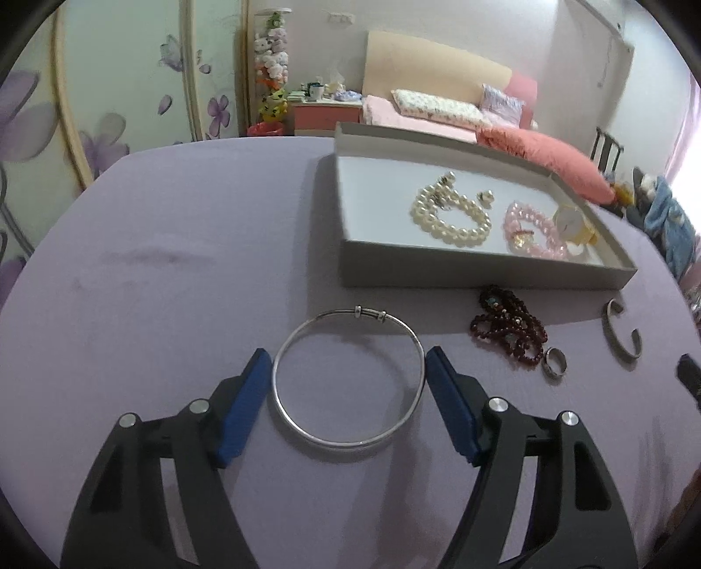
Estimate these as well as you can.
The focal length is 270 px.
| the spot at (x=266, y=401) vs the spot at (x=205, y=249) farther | the spot at (x=205, y=249) |
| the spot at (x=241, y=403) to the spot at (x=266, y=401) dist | 4.1 cm |
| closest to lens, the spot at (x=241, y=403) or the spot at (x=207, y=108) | the spot at (x=241, y=403) |
